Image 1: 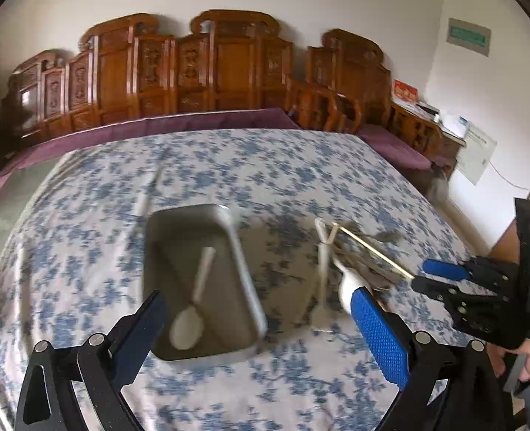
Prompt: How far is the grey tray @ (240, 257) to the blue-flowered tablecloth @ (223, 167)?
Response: approx. 29.2 centimetres

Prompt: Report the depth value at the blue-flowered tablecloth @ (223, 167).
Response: approx. 50.2 centimetres

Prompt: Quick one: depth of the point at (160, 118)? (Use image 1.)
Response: approx. 104.4 centimetres

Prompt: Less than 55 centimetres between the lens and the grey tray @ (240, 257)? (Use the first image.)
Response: yes

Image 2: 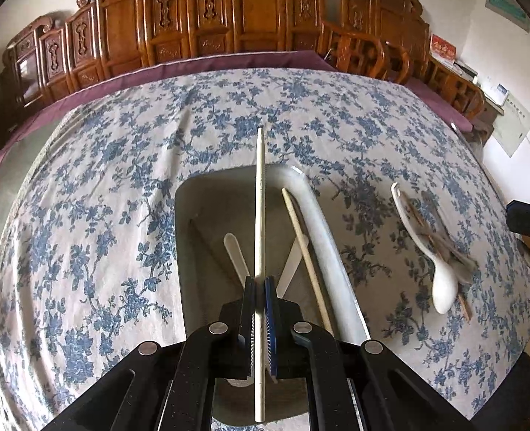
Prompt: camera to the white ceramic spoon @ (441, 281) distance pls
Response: approx. 18.9 centimetres

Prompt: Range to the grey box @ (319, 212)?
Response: approx. 18.9 centimetres

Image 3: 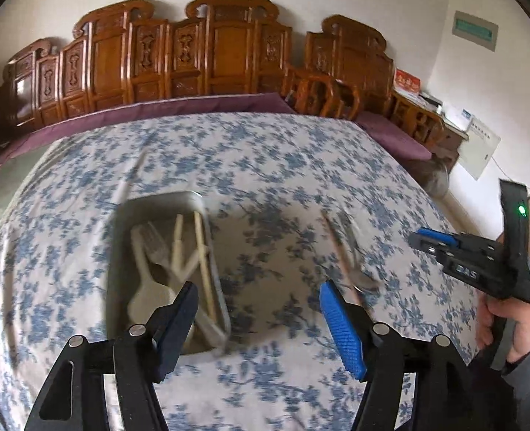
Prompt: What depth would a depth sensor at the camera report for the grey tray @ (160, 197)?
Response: approx. 28.6 centimetres

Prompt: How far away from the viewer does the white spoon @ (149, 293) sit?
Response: approx. 21.8 centimetres

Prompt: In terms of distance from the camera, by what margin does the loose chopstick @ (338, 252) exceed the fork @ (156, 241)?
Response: approx. 5.3 centimetres

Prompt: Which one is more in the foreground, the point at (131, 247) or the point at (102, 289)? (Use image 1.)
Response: the point at (102, 289)

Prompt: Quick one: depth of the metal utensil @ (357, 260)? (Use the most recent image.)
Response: approx. 31.8 centimetres

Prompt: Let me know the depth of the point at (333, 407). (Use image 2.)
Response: approx. 4.1 centimetres

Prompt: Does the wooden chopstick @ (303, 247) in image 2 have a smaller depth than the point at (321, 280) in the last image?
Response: yes

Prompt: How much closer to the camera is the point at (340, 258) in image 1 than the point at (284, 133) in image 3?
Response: 24.0 centimetres

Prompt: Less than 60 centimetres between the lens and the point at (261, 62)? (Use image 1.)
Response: no

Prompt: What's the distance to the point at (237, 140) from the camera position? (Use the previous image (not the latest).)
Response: approx. 32.0 centimetres

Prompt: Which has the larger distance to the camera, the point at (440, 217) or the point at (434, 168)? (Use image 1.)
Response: the point at (434, 168)

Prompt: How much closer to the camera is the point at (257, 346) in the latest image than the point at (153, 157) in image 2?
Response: 7.8 centimetres

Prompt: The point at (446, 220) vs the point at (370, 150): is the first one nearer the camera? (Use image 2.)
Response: yes

